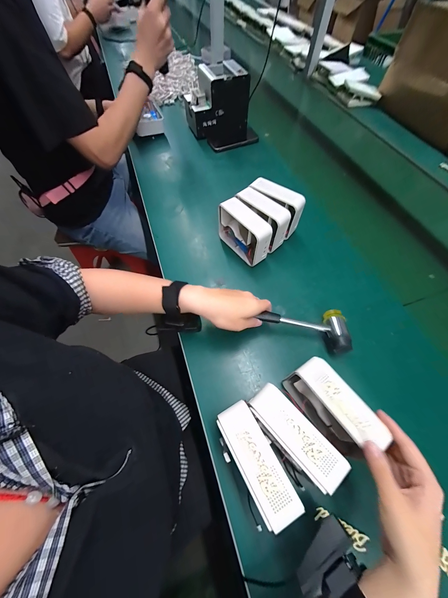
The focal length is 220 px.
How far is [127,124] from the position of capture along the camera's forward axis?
1.893 feet

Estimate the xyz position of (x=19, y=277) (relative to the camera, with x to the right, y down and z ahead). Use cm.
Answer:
(-21.2, -2.2, 23.0)

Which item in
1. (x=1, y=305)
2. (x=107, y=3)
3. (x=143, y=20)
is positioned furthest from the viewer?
(x=107, y=3)

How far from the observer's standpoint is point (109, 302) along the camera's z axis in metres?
0.349

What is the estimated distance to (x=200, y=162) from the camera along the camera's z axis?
70.6cm

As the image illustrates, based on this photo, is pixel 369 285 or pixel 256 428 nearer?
pixel 256 428

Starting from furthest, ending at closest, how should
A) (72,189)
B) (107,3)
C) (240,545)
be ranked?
(107,3) → (72,189) → (240,545)

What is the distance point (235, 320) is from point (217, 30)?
1.311 metres

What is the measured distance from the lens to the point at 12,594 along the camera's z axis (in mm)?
111

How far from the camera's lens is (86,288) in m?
0.329

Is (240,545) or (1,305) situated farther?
(240,545)

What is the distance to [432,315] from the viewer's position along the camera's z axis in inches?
17.63

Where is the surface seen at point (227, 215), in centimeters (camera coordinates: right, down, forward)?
(0.7, -17.7, 46.9)

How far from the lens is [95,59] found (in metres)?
1.437

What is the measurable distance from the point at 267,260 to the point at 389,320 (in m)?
0.281

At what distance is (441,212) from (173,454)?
927 millimetres

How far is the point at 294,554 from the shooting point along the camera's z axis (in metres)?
0.258

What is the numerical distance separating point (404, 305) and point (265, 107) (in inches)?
33.50

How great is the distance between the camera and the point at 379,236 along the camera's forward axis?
55.6 cm

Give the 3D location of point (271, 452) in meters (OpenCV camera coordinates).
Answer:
(0.054, 0.174, 0.251)

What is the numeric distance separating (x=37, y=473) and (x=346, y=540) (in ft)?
0.973

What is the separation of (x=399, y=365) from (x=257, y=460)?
0.354 metres

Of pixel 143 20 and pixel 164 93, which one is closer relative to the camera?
pixel 143 20
